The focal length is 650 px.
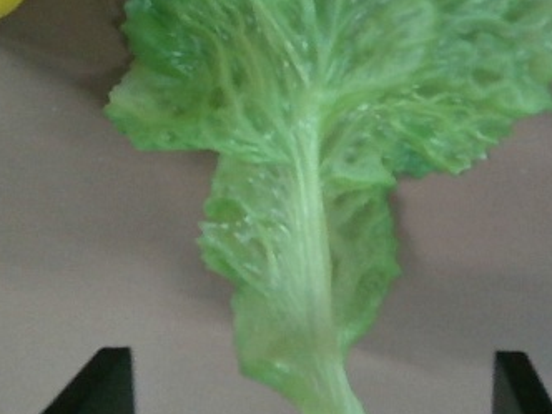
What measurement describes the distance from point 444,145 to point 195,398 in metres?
0.133

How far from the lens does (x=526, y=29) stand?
14.3 cm

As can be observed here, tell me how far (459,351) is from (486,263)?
36mm

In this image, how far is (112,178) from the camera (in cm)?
20.3

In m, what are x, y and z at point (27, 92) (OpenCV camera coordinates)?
(-0.071, -0.033, 0.192)

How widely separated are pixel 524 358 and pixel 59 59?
0.144 meters

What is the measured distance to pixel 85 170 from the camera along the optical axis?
0.665 ft

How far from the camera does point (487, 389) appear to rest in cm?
22.2

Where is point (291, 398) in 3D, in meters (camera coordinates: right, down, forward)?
(0.005, 0.050, 0.178)

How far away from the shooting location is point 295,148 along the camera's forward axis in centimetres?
15.7

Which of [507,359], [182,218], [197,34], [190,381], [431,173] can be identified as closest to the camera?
[507,359]

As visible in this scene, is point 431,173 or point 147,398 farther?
point 147,398

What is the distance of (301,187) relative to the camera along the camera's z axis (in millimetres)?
160

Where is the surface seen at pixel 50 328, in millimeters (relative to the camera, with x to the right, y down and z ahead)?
(-76, 41, 238)

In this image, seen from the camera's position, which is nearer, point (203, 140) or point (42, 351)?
point (203, 140)

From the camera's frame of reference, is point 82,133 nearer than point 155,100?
No

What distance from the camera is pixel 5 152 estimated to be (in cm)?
20.4

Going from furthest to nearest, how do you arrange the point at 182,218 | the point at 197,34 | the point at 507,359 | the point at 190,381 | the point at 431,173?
the point at 190,381, the point at 182,218, the point at 431,173, the point at 197,34, the point at 507,359

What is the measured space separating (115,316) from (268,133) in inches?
4.12

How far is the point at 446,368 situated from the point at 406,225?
58mm

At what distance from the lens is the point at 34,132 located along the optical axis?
0.652ft

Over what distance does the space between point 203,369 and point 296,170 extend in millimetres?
106

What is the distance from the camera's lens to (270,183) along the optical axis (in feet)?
0.539
